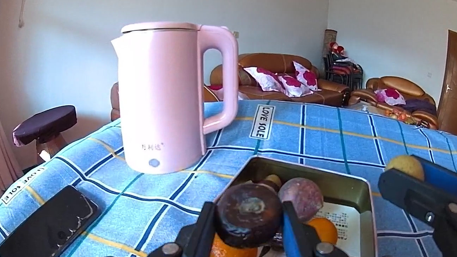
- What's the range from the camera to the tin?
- 7.8 in.
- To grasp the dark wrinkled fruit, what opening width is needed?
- 1.4 in.
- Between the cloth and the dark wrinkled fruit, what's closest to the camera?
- The dark wrinkled fruit.
